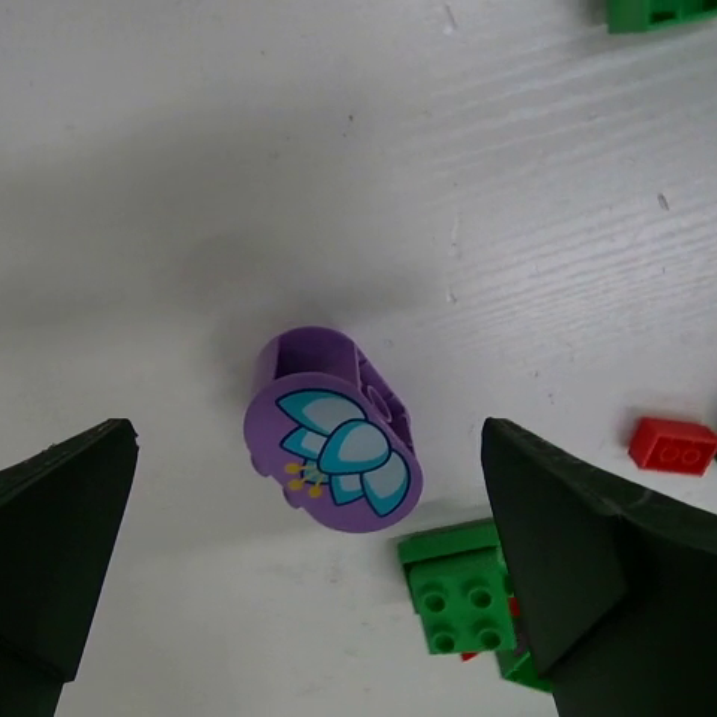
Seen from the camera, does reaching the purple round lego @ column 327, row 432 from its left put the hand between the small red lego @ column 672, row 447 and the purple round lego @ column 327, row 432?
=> No.
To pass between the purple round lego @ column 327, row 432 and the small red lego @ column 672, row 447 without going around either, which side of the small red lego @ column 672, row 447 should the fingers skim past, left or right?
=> Left.
